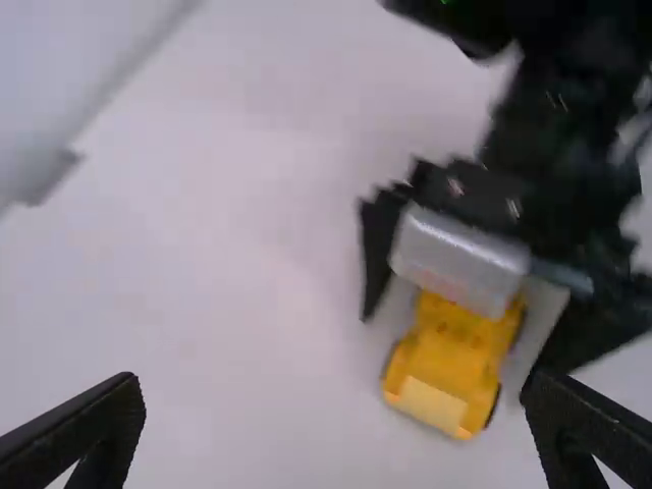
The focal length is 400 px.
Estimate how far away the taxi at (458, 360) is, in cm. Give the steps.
True size ≈ 5.6 cm
Edges: (398, 342), (498, 373)
Apparent size = √((498 - 398)² + (373 - 342)²) = 105 px
Distance = focal length · true size / apparent size = 400 · 5.6 / 105 = 21.3 cm
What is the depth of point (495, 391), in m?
0.213
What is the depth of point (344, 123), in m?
0.351
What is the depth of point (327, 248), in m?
0.297
